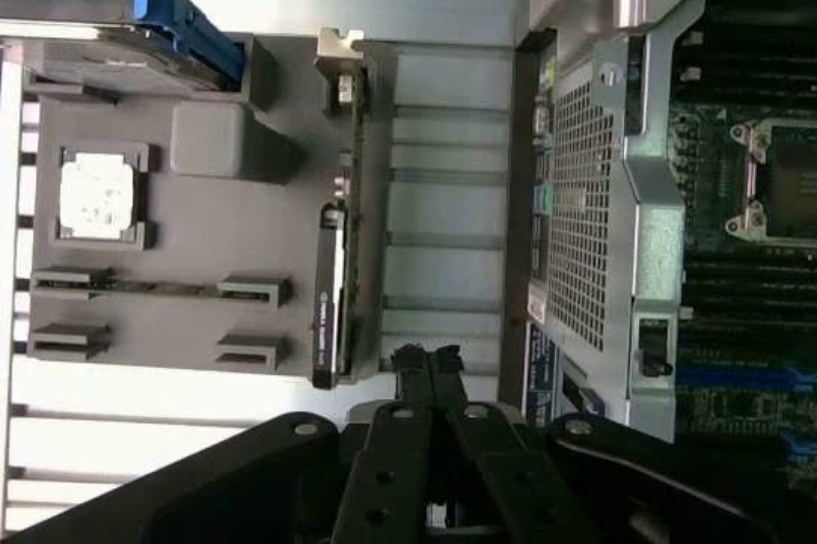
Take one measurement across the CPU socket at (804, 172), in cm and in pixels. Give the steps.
Physical size ≈ 7.4 cm
Edges: (802, 247), (806, 122)
Apparent size = √((806 - 802)² + (247 - 122)²) = 125 px
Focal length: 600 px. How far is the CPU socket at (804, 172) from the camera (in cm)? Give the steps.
Distance = focal length · physical size / apparent size = 600 · 7.4 / 125 = 35.5 cm
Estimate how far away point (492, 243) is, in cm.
36.8
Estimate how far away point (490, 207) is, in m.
0.368
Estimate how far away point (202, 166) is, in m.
0.225
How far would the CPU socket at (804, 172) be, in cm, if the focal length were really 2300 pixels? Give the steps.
Distance = focal length · physical size / apparent size = 2300 · 7.4 / 125 = 136.2 cm
